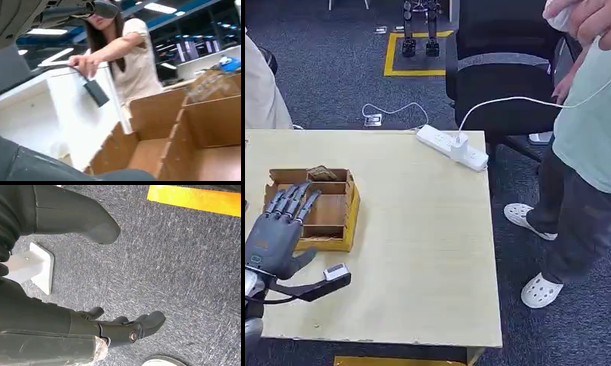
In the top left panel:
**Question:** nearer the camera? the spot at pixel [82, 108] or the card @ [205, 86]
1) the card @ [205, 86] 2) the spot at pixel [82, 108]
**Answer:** 1)

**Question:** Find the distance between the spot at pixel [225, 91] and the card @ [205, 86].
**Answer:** 2.0 cm

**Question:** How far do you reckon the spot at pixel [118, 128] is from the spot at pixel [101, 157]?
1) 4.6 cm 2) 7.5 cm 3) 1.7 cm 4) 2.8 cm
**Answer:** 1)

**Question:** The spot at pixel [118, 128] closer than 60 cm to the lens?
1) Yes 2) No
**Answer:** 1)

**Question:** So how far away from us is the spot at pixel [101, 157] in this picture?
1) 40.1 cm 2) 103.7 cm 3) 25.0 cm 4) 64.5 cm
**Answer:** 3)

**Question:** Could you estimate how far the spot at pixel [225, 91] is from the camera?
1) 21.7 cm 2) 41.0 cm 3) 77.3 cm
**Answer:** 1)

